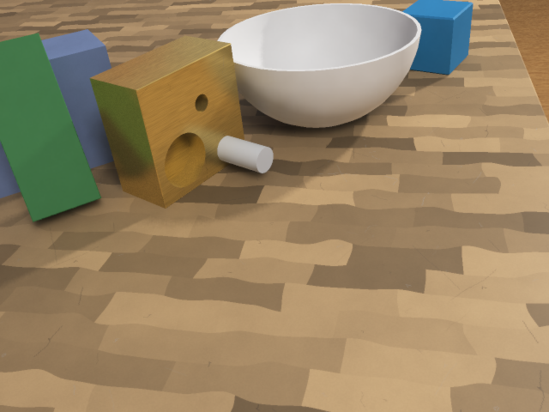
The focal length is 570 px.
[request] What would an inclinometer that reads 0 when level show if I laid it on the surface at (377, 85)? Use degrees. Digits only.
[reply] 71
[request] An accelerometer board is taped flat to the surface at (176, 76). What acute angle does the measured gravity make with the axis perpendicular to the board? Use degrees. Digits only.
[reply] 89
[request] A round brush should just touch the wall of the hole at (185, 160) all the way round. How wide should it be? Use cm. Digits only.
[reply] 4.1
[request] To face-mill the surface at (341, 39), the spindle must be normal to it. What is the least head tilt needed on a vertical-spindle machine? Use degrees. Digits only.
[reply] 62
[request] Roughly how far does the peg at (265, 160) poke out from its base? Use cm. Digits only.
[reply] 3.9
